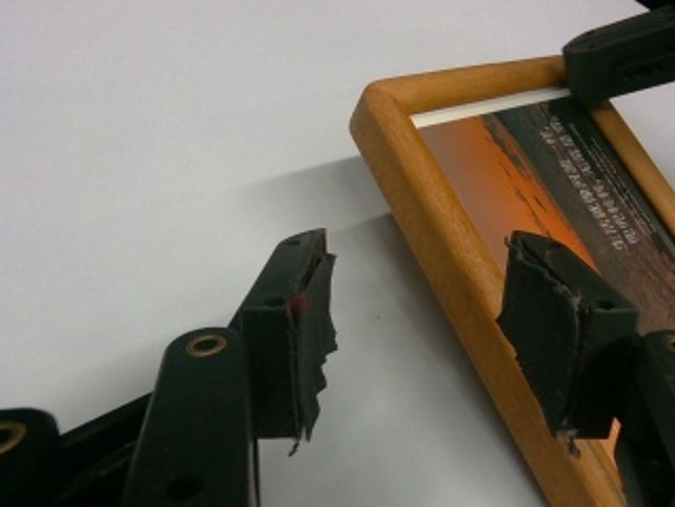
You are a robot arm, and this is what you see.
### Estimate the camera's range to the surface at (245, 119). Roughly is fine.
Roughly 231 mm

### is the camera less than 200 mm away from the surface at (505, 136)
Yep

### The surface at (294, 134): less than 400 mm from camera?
Yep

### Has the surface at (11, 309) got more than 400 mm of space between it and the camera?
Nope

